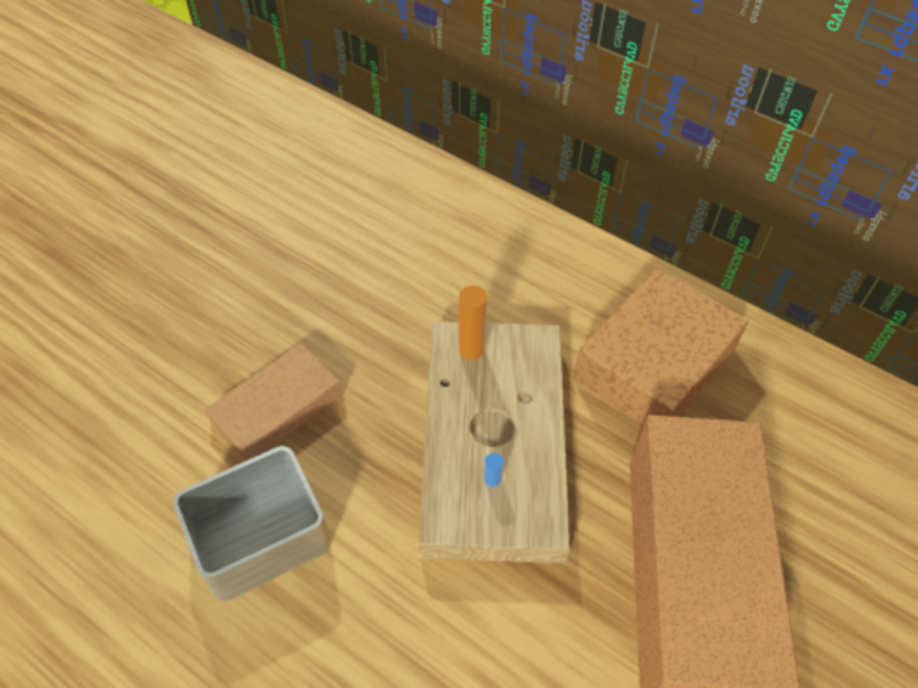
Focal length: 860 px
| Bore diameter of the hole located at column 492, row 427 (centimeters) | 2.6 |
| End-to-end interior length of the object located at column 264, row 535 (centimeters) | 6.2 |
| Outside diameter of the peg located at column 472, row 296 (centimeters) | 1.6 |
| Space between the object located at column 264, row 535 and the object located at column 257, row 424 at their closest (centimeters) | 1.8 |
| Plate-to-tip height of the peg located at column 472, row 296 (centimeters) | 5.2 |
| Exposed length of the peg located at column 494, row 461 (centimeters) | 2.0 |
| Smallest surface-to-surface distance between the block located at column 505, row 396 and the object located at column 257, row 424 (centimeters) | 5.3 |
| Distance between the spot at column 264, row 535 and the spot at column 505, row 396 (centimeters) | 15.6 |
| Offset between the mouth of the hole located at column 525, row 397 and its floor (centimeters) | 0.3 |
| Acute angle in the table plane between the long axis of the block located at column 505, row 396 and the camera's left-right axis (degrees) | 88 |
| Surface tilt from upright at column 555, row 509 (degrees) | 90 |
